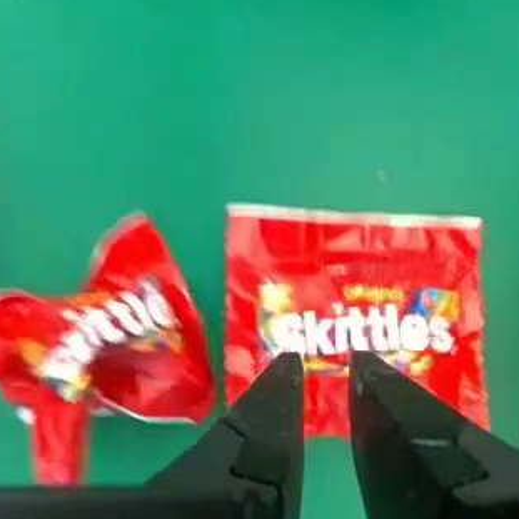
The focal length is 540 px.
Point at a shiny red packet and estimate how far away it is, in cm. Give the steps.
Pixel: (97, 351)
Edges: (9, 399), (192, 304)
Span in pixels = sqrt((192 - 9)^2 + (399 - 304)^2) = 206 px
Real span: about 5.3 cm
Distance from the camera = focal length * real span / span in pixels = 540 * 5.3 / 206 = 13.9 cm
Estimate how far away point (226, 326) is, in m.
0.16
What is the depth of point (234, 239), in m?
0.17
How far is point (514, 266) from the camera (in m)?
0.18
